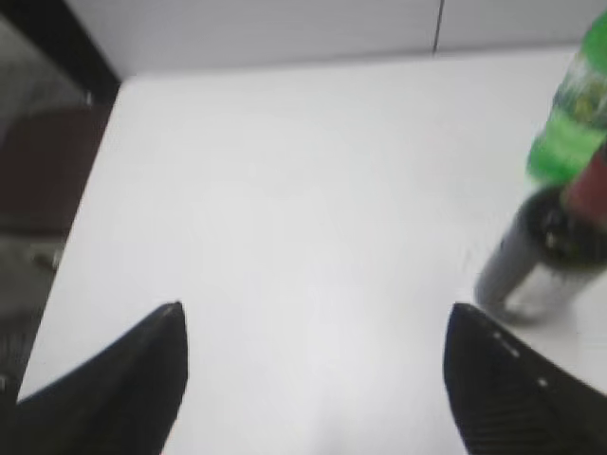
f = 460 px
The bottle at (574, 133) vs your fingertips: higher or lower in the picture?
higher
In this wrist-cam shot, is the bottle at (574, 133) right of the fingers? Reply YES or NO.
YES
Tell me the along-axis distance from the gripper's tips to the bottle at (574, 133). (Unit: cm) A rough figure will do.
25
